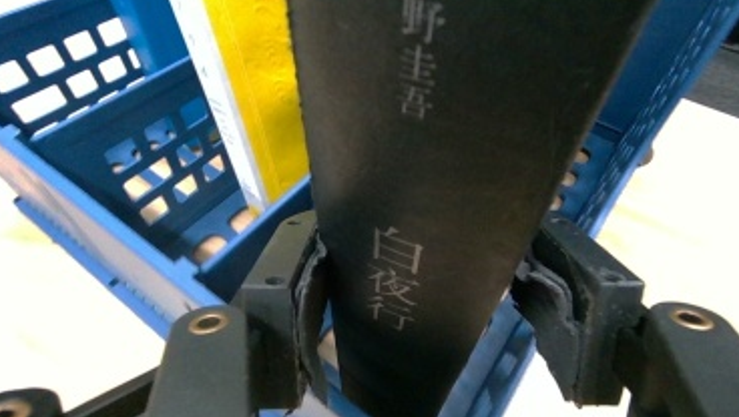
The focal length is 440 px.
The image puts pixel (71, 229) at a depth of 18.6 cm.
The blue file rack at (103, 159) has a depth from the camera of 17.0 cm.
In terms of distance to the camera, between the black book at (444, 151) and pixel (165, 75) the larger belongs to pixel (165, 75).
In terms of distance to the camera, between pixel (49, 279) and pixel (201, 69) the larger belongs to pixel (49, 279).
